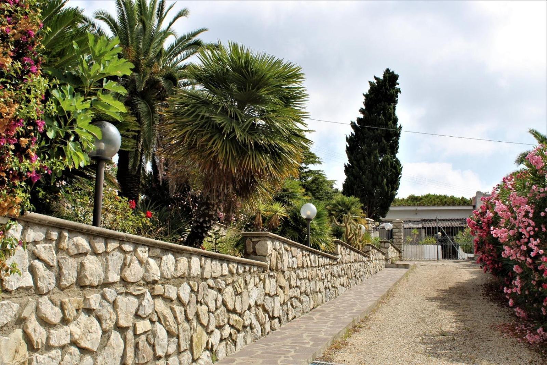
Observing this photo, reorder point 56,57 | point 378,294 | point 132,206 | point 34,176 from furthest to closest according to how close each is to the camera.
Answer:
point 378,294, point 132,206, point 56,57, point 34,176

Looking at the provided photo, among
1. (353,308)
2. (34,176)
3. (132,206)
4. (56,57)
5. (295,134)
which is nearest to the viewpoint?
(34,176)

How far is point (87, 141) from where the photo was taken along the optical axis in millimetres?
3576

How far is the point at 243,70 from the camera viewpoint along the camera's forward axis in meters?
7.12

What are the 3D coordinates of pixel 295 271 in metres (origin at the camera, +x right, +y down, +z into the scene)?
(0.40, 1.63, 8.23)

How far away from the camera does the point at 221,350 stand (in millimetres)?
5457

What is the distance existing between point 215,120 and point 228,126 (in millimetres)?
232

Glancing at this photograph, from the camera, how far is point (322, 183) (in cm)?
2209

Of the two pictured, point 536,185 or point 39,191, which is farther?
point 536,185

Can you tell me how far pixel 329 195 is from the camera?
22.1 metres

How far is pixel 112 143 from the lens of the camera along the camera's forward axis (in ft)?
13.7

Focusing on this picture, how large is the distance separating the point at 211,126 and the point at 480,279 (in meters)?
10.7

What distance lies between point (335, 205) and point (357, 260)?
11.8 ft

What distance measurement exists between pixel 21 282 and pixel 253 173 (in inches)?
174

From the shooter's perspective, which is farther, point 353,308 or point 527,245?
point 353,308

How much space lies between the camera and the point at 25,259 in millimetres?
2975

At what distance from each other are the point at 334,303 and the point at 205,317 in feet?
17.8

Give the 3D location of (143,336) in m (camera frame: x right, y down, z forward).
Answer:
(-1.20, 1.41, 4.10)

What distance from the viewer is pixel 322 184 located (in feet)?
72.5

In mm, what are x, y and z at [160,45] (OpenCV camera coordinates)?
(-3127, -3792, 12367)

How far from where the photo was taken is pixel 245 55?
23.3ft

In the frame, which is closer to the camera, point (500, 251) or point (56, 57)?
point (56, 57)

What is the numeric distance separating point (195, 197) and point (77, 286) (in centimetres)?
733
